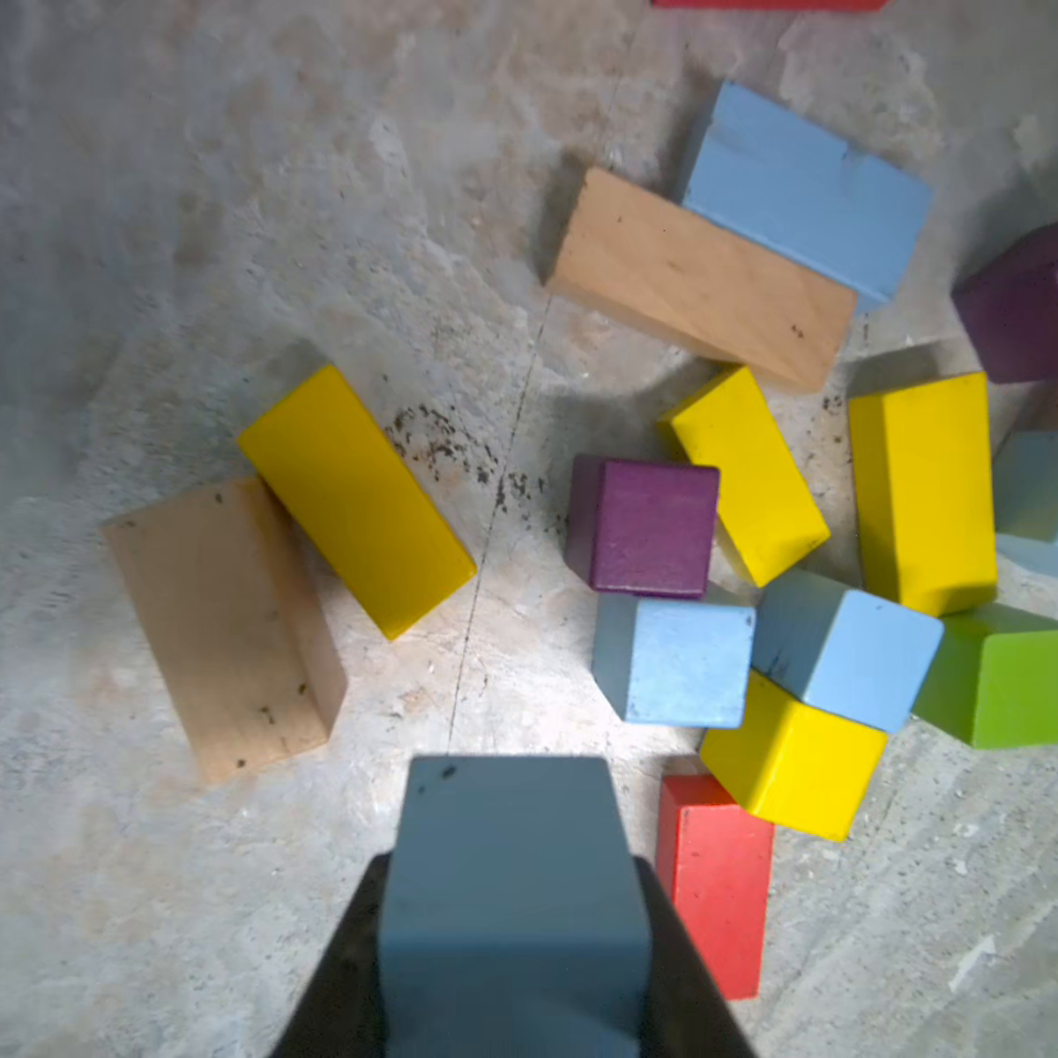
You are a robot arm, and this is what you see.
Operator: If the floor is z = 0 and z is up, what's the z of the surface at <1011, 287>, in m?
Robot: It's 0.017 metres up.
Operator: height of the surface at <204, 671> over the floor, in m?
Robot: It's 0.030 metres up.
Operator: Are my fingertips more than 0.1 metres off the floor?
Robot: no
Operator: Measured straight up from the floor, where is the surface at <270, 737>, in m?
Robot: It's 0.030 metres up.
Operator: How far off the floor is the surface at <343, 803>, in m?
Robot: It's 0.000 metres up.
